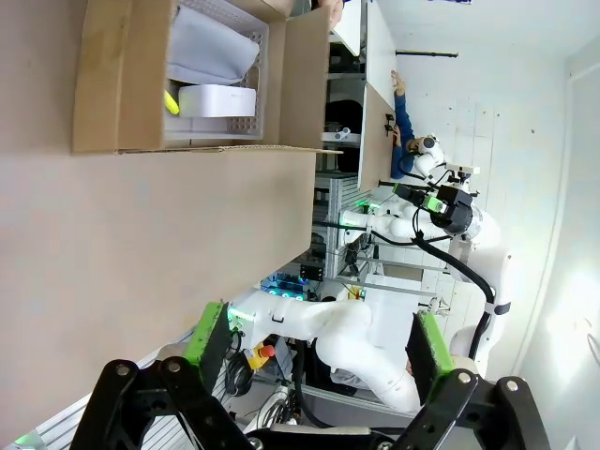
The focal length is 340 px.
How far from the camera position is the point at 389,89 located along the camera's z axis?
7.211 ft

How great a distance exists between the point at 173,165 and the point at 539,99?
3.23 m

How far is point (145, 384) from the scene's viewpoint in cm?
9.5

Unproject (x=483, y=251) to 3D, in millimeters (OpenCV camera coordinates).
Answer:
(420, 50, 703)

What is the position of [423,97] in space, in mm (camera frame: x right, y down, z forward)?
(1138, -1230, 2849)

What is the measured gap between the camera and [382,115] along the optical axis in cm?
206.4

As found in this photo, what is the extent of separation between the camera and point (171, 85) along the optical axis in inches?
17.82

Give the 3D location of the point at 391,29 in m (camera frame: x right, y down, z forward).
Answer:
(0.775, -1.705, 2.479)

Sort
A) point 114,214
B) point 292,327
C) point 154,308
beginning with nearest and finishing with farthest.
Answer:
point 114,214, point 154,308, point 292,327

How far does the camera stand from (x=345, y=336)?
31.90 inches

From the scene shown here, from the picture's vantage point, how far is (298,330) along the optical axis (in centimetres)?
88.6

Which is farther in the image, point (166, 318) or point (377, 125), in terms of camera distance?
point (377, 125)

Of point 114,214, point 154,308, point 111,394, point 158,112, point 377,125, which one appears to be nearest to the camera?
point 111,394

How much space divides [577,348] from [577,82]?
229.2 cm

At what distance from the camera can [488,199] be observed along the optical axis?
279.4cm

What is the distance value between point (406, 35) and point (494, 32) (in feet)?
2.61

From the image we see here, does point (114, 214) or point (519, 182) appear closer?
point (114, 214)

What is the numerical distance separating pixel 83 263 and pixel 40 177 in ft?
0.41

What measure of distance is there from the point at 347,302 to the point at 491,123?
8.625 ft

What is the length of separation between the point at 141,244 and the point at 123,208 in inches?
2.55

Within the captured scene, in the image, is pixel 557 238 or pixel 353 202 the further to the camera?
pixel 557 238

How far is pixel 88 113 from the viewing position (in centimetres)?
30.8

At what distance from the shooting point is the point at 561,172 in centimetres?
245.5
